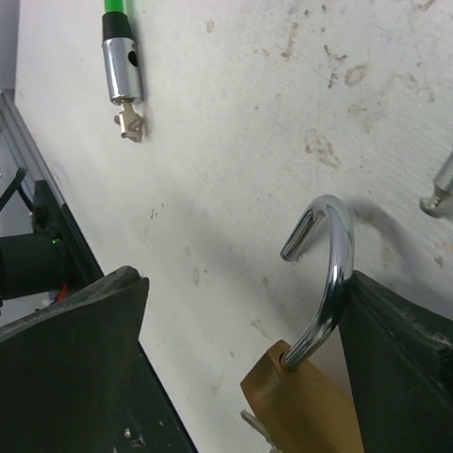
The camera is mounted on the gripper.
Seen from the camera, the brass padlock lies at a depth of 0.15 meters.
